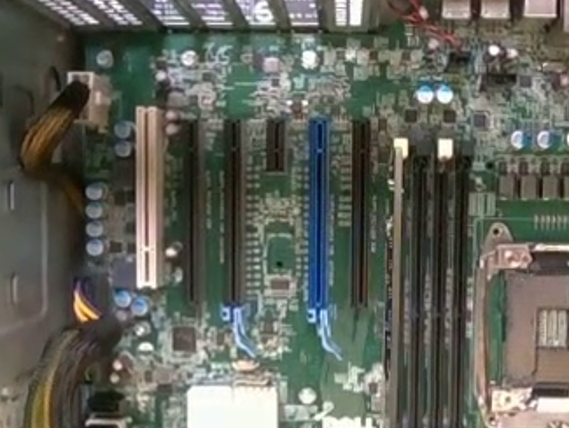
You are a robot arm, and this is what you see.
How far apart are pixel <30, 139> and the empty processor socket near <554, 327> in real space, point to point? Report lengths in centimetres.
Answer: 25 cm
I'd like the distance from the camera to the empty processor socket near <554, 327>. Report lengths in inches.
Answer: 13 in
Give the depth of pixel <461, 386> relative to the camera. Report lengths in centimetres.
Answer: 33 cm
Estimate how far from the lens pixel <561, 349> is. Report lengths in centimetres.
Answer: 33 cm
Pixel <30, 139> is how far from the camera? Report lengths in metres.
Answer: 0.28 m
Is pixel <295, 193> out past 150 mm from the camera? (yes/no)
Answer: yes
